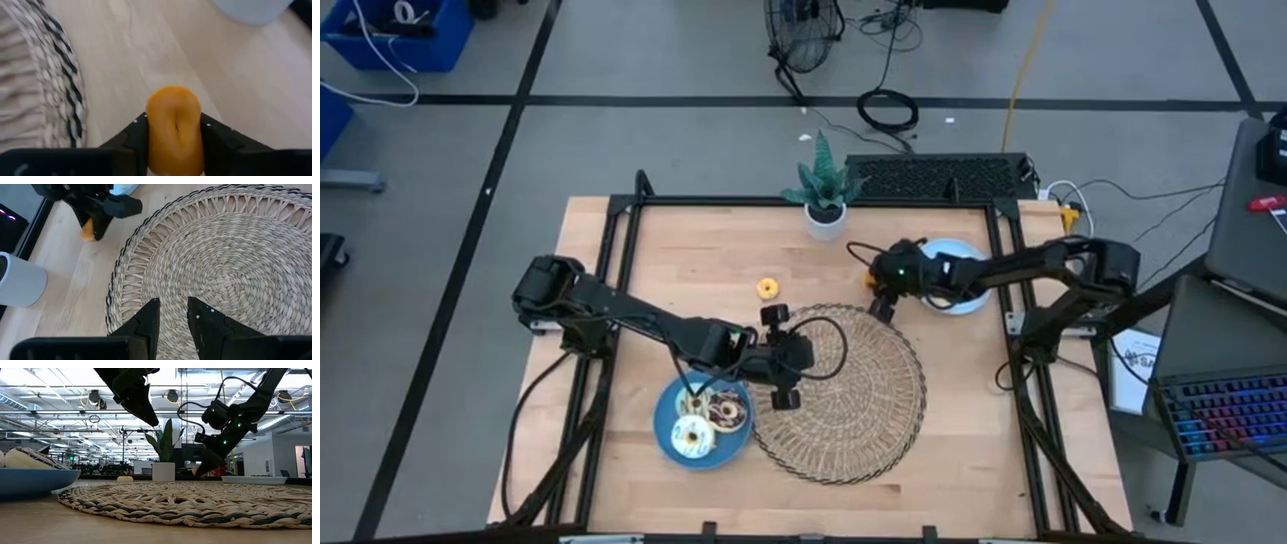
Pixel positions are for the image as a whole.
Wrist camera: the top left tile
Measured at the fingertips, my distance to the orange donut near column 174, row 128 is 23 mm.
